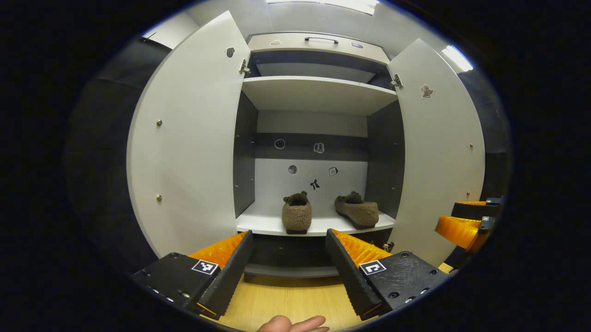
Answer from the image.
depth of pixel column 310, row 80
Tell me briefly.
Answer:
The range from the camera to pixel column 310, row 80 is 352 mm.
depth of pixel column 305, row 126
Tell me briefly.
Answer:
The range from the camera to pixel column 305, row 126 is 601 mm.
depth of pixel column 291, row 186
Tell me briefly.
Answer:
The range from the camera to pixel column 291, row 186 is 614 mm.
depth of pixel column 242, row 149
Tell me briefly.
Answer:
The range from the camera to pixel column 242, row 149 is 446 mm.
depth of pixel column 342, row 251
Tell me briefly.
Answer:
The range from the camera to pixel column 342, row 251 is 97 mm.
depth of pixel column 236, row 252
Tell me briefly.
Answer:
The range from the camera to pixel column 236, row 252 is 93 mm.
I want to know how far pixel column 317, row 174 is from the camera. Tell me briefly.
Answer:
Pixel column 317, row 174 sits 612 mm from the camera.
